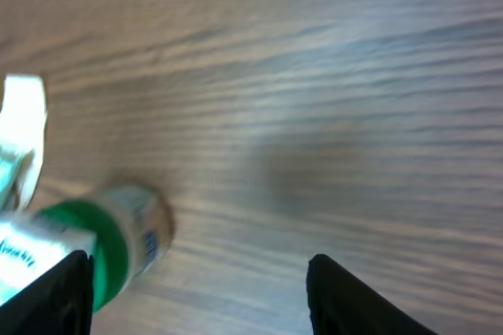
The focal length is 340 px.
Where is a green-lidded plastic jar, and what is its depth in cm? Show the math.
Location: (122, 213)
Edges: (96, 193), (139, 275)
Size in the image = sqrt((139 - 96)**2 + (275 - 193)**2) = 93 px
Actual size ~ 5.7 cm
Distance from the camera = focal length * actual size / size in the image = 340 * 5.7 / 93 = 20.8 cm
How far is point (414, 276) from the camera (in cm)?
20.4
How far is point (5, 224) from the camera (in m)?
0.167
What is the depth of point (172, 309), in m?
0.261
